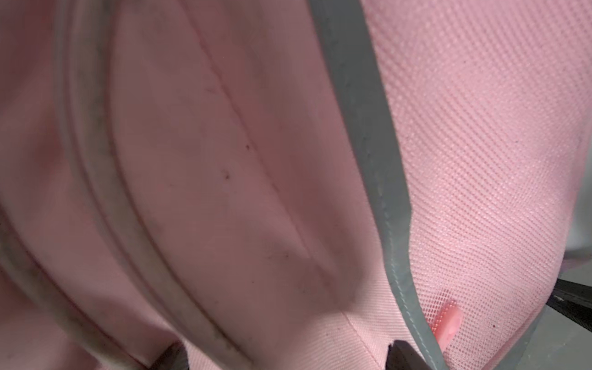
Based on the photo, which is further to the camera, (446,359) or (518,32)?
(446,359)

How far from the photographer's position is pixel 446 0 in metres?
0.062

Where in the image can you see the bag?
(230, 166)

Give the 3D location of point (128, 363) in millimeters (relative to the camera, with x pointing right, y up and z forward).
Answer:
(-48, -48, 87)

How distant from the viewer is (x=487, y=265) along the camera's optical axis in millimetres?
120

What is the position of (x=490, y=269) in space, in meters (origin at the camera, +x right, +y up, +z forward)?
(0.076, -0.031, 0.122)

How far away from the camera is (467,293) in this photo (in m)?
0.122

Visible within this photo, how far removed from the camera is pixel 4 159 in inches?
2.39

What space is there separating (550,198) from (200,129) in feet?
0.422

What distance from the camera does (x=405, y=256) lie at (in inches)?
3.74

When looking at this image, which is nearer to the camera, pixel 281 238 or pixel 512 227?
pixel 281 238

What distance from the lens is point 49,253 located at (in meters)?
0.074

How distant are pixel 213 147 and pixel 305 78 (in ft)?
0.082

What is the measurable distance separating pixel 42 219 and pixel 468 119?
0.341 ft

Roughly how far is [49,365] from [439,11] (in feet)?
0.415

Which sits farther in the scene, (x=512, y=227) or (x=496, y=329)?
(x=496, y=329)

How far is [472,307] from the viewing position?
12.8 centimetres

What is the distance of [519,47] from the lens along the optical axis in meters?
0.073
